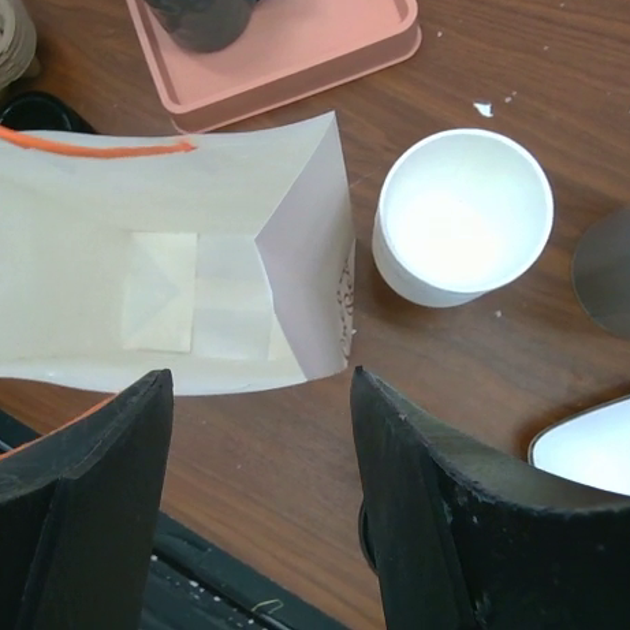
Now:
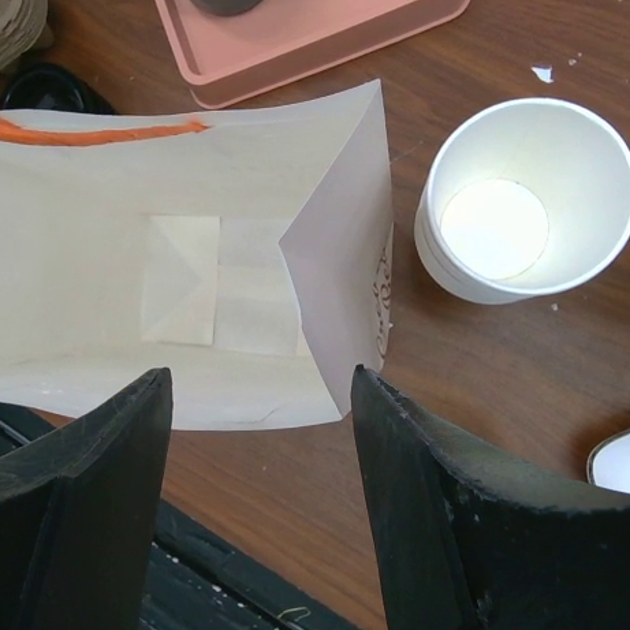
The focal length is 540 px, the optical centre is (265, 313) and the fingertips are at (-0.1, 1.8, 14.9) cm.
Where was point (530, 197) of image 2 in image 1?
[469, 213]
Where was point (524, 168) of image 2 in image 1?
[461, 189]
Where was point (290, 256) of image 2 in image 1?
[266, 258]
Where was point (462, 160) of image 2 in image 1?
[409, 181]
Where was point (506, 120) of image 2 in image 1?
[442, 148]
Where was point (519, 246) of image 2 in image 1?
[459, 254]
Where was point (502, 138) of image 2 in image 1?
[440, 163]
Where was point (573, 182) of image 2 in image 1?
[502, 200]
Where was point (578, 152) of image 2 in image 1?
[502, 174]
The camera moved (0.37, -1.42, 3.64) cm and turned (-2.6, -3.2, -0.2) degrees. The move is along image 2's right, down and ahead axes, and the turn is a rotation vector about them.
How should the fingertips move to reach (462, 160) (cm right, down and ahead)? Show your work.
Match in image 1: (409, 181)
Lens distortion: small
Without the rotation = (409, 181) rotated by (2.6, 3.2, 0.2) degrees = (444, 153)
Shift in x = 444 - 462 = -18 px
Pixels from centre = 444 - 265 = 179 px
Depth = (focal length · move right - pixels from centre · move ahead) / shift = (540 · 0.37 - 179 · 3.64) / (-18) = (199.8 - 651.56) / (-18) = -451.76 / (-18) = 25.1 cm
Right of the camera ≈ 9.3 cm
Down from the camera ≈ -7.2 cm
Offset = (right, down, depth) - fingertips = (9.3, -7.2, 25.1) - (-0.1, 1.8, 14.9) = (9.4, -9.0, 10.2) cm
If I closed now, would that point be between the fingertips? no
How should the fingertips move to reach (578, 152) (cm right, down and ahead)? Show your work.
Match in image 1: (502, 174)
Lens distortion: small
Without the rotation = (502, 174) rotated by (2.6, 3.2, 0.2) degrees = (543, 144)
Shift in x = 543 - 578 = -35 px
Pixels from centre = 543 - 265 = 278 px
Depth = (focal length · move right - pixels from centre · move ahead) / shift = (540 · 0.37 - 278 · 3.64) / (-35) = (199.8 - 1011.92) / (-35) = -812.12 / (-35) = 23.2 cm
Right of the camera ≈ 13.7 cm
Down from the camera ≈ -7.0 cm
Offset = (right, down, depth) - fingertips = (13.7, -7.0, 23.2) - (-0.1, 1.8, 14.9) = (13.8, -8.8, 8.3) cm
If I closed now, would that point be between the fingertips? no
